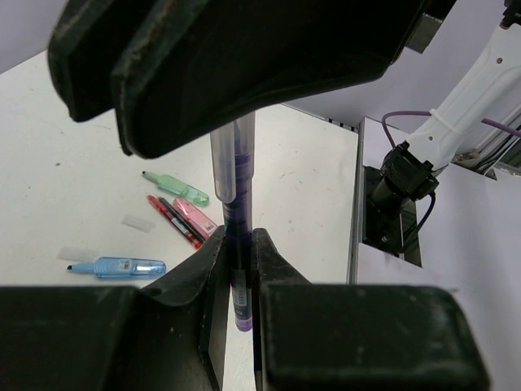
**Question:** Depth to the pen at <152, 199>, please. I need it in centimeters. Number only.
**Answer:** 48.8

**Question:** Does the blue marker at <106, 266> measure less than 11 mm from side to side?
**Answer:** Nope.

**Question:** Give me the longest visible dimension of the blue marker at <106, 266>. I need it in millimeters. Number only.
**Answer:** 118

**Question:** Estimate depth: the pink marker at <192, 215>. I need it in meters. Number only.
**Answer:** 0.483

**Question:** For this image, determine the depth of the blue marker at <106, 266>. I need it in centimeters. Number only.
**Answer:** 39.8

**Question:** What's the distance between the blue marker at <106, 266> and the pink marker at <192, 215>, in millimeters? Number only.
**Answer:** 139

